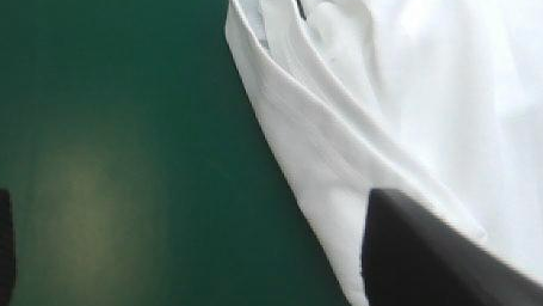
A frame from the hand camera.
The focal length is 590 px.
Distance the end effector must still advance to draw even with the sleeve at (269, 10)? A rough figure will do. 20 centimeters.
